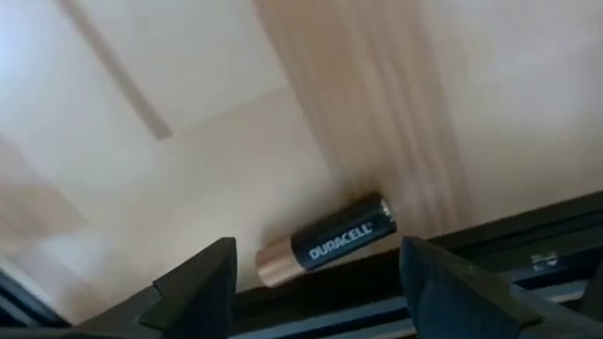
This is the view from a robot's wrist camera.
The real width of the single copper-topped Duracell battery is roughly 1.4 centimetres.
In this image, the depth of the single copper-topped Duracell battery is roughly 12.4 centimetres.
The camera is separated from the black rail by 11.7 centimetres.
